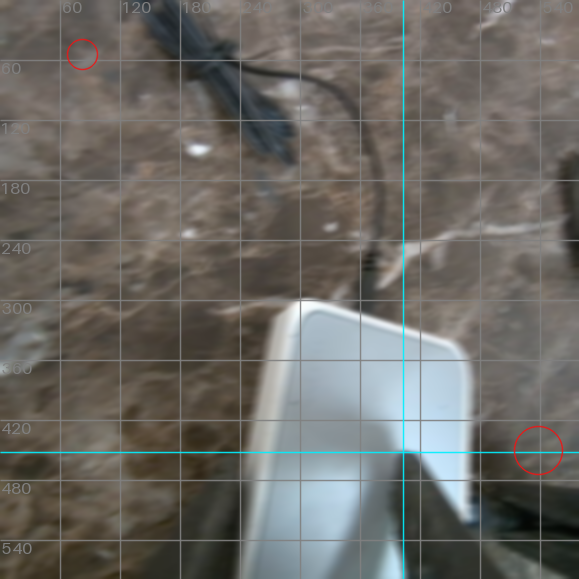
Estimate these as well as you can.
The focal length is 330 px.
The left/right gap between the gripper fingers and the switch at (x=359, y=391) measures 1.4 centimetres to the right.
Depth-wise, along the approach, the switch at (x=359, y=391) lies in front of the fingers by 1.3 centimetres.
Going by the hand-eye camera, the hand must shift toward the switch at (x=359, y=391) up.
